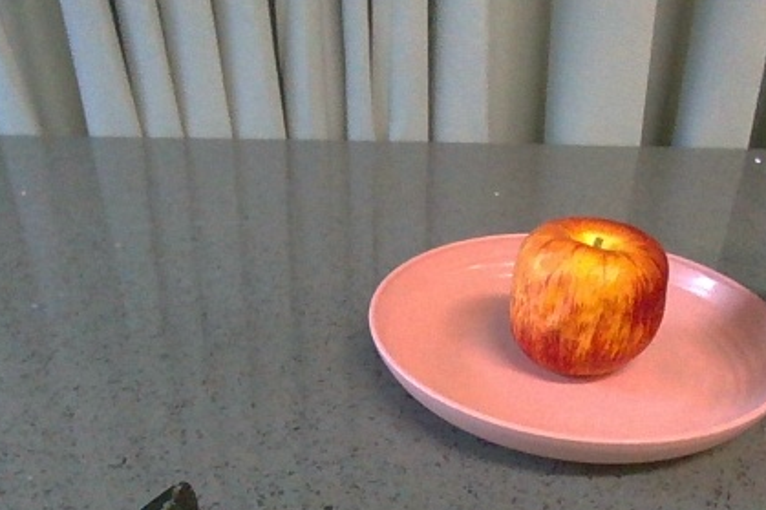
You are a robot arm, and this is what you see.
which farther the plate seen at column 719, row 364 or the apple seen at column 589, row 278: the plate
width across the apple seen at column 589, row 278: 64 mm
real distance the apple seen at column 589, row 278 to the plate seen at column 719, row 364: 93 mm
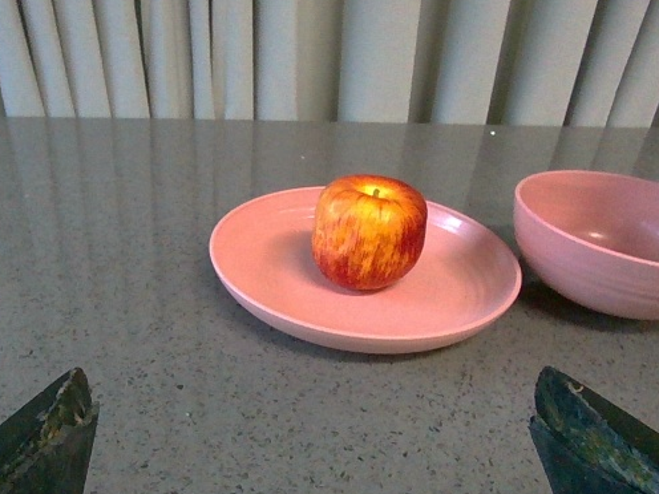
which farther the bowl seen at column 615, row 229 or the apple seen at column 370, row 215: the bowl
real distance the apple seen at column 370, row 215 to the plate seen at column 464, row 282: 91 mm
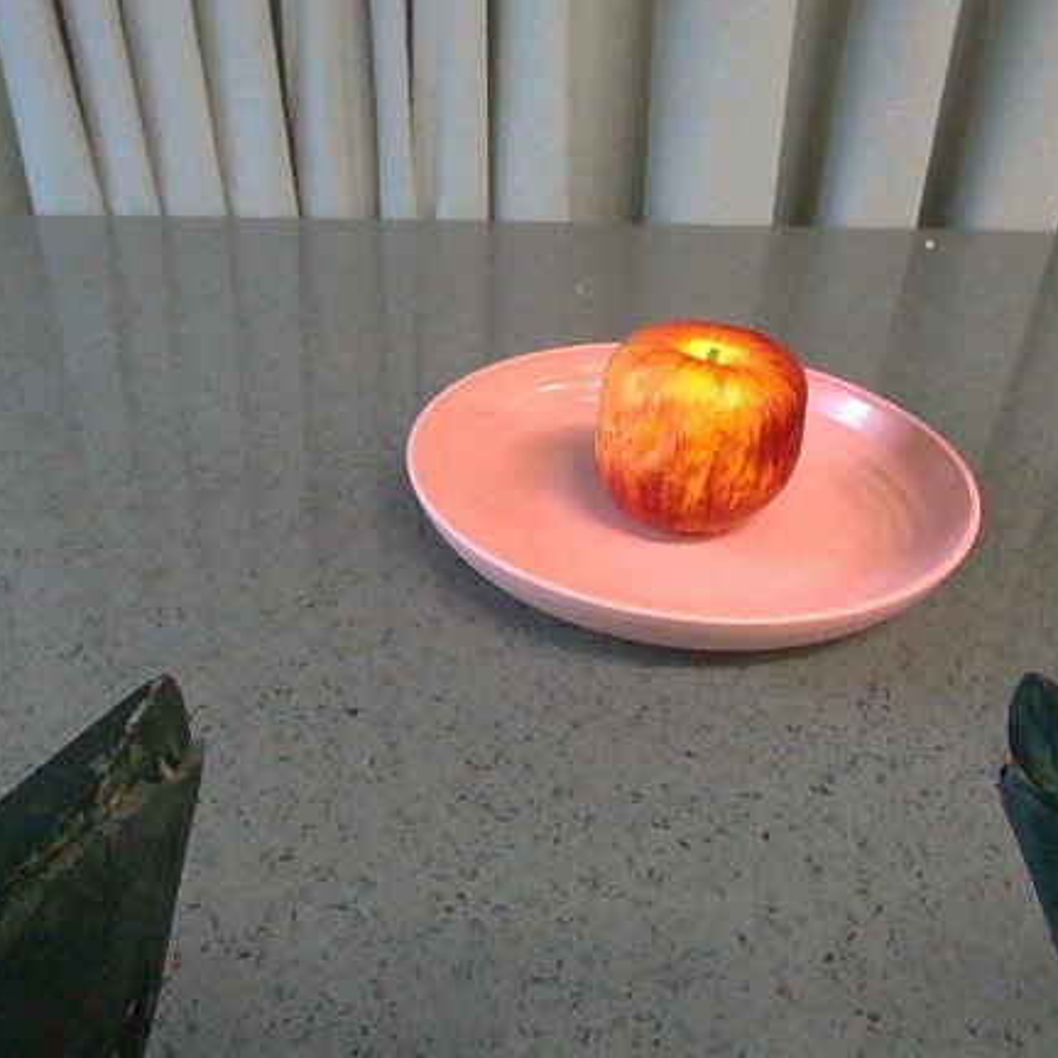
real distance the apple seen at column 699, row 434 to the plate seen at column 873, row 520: 87 mm
